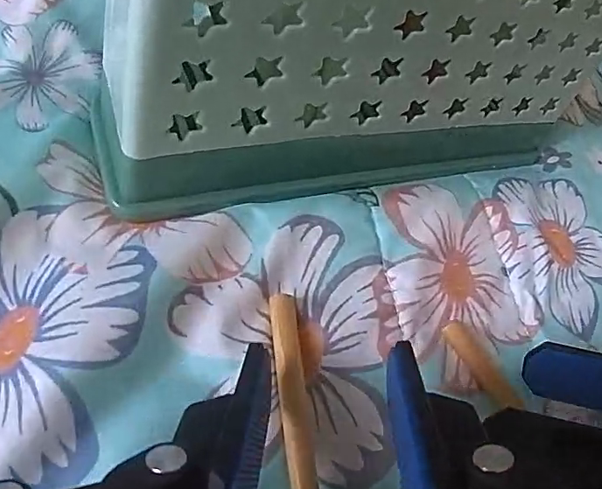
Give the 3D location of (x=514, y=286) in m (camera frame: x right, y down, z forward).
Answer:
(0.075, 0.015, 0.180)

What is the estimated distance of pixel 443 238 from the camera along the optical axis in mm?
176

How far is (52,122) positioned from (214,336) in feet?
0.268

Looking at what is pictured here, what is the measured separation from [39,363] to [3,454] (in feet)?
0.080

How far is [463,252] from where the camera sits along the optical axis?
17.9 centimetres

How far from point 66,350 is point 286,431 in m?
0.059

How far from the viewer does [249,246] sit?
15.2 centimetres

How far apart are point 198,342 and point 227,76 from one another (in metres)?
0.067

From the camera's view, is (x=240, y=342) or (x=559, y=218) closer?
(x=240, y=342)

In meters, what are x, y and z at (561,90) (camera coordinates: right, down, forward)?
(0.104, -0.062, 0.192)

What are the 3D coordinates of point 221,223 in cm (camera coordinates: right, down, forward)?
(-2.2, -0.6, 15.1)

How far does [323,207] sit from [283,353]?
0.160 feet

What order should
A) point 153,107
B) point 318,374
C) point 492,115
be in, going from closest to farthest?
point 153,107
point 318,374
point 492,115

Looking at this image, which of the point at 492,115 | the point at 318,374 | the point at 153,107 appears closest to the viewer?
the point at 153,107

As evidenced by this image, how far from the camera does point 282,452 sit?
13.1 centimetres

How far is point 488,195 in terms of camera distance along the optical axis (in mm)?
195

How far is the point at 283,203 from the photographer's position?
0.161 meters

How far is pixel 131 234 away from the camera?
5.55 inches

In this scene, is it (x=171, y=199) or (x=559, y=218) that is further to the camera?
(x=559, y=218)

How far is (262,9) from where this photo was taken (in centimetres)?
11.0

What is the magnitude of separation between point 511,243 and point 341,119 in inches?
3.20

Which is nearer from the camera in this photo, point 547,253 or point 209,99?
point 209,99

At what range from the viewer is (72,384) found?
11.8 centimetres
